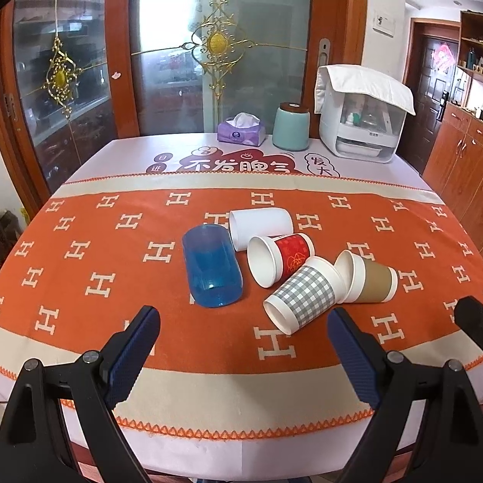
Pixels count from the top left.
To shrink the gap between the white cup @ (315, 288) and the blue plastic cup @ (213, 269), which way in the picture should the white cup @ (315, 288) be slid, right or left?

left

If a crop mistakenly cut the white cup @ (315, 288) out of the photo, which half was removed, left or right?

right

